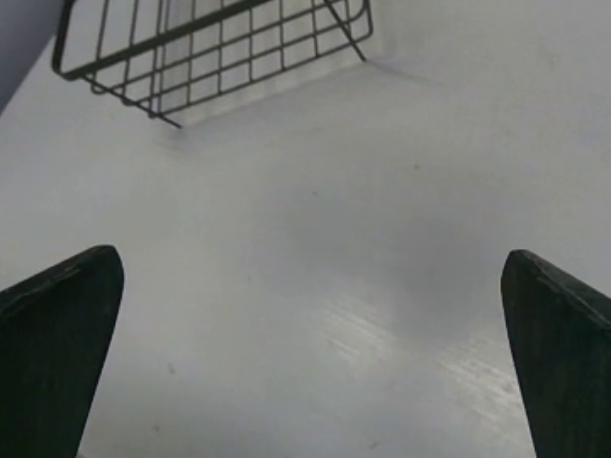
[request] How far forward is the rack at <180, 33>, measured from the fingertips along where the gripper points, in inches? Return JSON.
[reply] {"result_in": 11.9}
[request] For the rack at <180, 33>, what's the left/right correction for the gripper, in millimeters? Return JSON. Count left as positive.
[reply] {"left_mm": 106}
